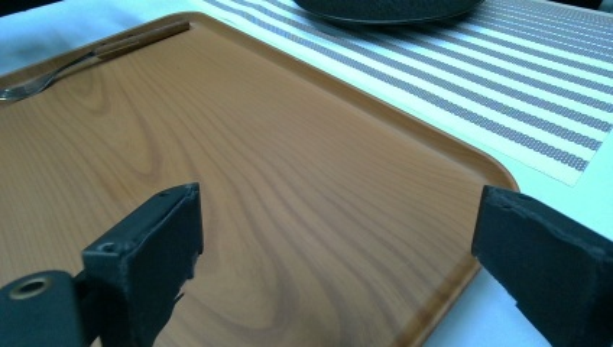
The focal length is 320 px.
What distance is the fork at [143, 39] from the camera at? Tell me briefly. 324 mm.
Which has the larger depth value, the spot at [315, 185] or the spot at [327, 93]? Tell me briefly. The spot at [327, 93] is deeper.
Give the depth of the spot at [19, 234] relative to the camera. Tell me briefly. 177 mm or so.
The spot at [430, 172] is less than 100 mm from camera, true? no
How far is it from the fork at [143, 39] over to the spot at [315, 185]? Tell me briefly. About 268 mm.
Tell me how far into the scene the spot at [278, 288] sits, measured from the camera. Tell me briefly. Estimated at 144 mm.
